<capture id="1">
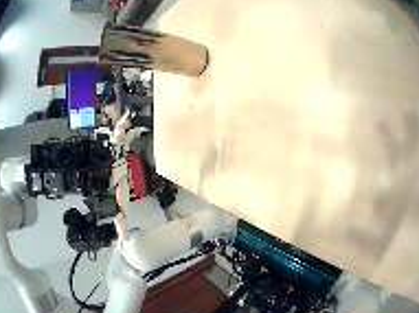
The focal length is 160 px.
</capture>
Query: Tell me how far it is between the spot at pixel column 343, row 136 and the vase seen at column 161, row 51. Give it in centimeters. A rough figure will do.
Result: Around 42 cm
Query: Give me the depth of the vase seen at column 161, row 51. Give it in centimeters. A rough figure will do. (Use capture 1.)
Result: Around 36 cm
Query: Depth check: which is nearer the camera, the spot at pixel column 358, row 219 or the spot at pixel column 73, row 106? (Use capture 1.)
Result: The spot at pixel column 358, row 219
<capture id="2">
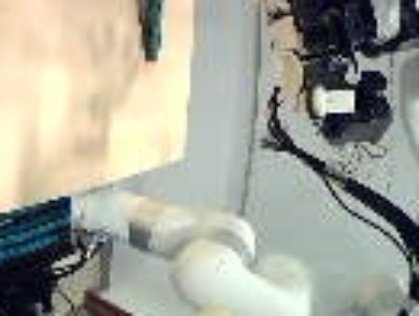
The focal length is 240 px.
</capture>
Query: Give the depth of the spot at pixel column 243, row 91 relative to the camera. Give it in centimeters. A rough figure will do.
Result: Around 114 cm
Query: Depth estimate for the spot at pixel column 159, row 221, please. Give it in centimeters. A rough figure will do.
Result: Around 41 cm
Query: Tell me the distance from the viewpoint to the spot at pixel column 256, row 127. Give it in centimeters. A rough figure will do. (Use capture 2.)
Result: Around 115 cm
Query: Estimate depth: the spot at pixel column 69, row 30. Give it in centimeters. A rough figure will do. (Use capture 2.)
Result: Around 28 cm
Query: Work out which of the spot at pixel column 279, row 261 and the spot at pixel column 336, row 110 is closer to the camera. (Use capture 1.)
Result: The spot at pixel column 336, row 110
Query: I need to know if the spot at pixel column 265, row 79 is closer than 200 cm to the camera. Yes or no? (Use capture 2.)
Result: Yes
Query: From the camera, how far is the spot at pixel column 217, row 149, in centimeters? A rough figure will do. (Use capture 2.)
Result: Around 122 cm
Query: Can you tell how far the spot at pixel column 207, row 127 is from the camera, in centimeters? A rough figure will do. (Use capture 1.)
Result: Around 48 cm
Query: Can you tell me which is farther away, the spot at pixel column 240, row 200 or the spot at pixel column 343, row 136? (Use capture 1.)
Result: The spot at pixel column 240, row 200
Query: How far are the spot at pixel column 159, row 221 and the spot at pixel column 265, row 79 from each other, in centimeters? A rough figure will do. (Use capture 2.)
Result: Around 89 cm
